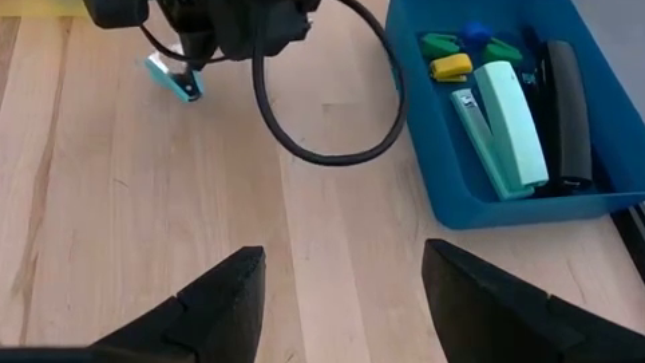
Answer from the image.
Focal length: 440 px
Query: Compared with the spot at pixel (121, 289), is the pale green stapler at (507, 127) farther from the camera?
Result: Yes
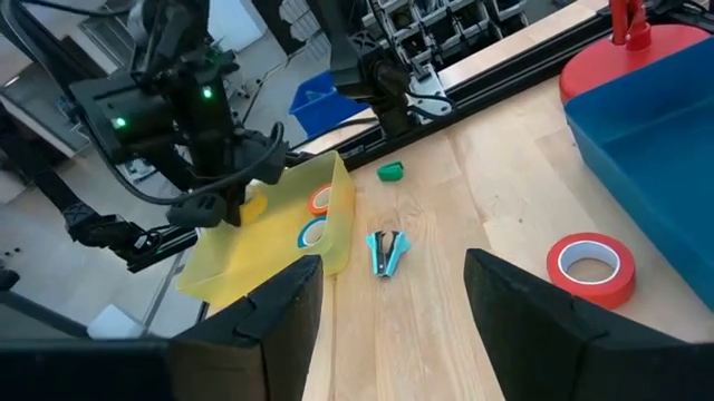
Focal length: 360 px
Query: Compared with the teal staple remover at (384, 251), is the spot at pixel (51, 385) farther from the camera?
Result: No
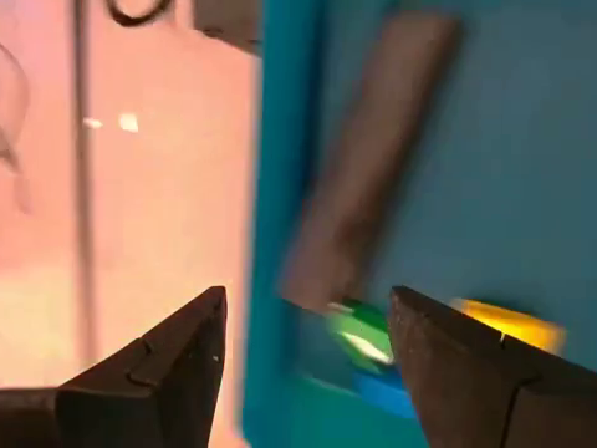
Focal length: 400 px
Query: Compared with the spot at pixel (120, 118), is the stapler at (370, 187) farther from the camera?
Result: No
